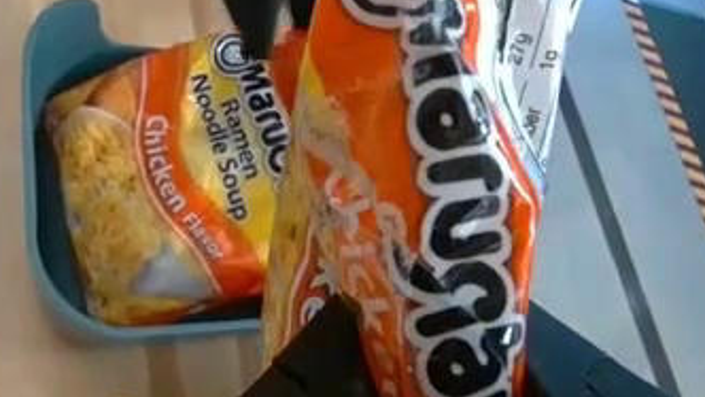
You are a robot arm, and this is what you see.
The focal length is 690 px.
please estimate depth for the orange packet near (x=410, y=325)
A rough figure will do.
Answer:
72 millimetres
please estimate depth for the surface at (x=427, y=221)
A rough figure will do.
Answer:
71 millimetres
please estimate depth for the surface at (x=502, y=302)
A rough figure will do.
Answer:
71 millimetres
please estimate depth for the surface at (x=187, y=113)
A rough figure will do.
Answer:
296 millimetres
please estimate depth for the surface at (x=134, y=183)
A rough figure will do.
Answer:
294 millimetres
please estimate depth for the surface at (x=510, y=179)
A rough figure will do.
Answer:
72 millimetres
Work out whether the surface at (x=655, y=321) or the surface at (x=500, y=361) is the more distant one.
Answer:
the surface at (x=655, y=321)
Distance from the surface at (x=187, y=113) to the orange packet near (x=410, y=325)? A rough figure will do.
Answer:
242 millimetres
